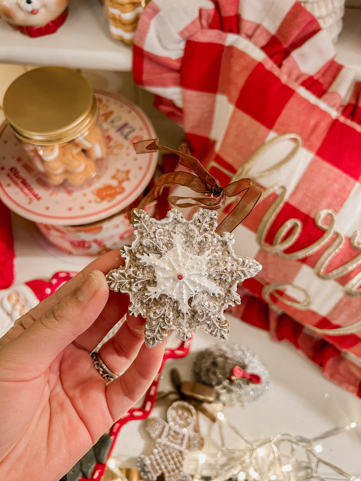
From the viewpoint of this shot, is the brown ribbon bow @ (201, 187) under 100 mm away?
No
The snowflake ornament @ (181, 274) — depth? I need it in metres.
0.280 m
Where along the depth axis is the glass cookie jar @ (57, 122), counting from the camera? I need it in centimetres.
35.6 cm
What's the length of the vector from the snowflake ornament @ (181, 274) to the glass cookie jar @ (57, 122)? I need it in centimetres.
14.0 cm
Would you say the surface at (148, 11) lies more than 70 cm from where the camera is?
No
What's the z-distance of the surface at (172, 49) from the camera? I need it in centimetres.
36.1 cm
